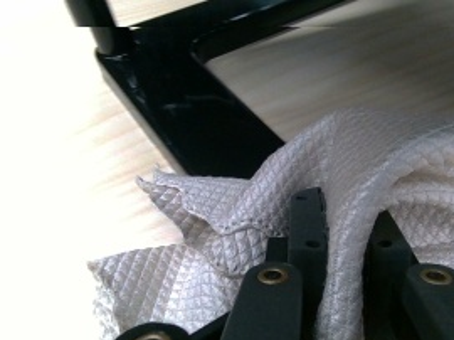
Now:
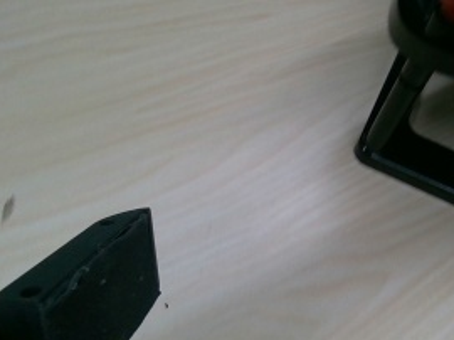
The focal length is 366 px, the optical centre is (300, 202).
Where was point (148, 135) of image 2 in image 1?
out of view
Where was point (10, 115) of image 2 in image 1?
out of view
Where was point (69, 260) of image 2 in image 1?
on the gripper
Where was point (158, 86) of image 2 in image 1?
out of view
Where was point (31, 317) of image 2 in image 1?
on the gripper
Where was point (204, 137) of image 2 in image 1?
out of view
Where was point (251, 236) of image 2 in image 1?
out of view
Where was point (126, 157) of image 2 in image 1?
out of view
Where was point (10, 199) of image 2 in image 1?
out of view
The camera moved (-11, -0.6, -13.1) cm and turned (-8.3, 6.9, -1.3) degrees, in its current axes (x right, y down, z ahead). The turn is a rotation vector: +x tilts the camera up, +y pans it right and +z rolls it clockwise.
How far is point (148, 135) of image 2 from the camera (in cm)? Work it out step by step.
In image 1: out of view, so can't triangulate
Estimated depth ≈ 25.6 cm
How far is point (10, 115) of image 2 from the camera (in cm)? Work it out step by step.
In image 1: out of view, so can't triangulate
Estimated depth ≈ 24.7 cm
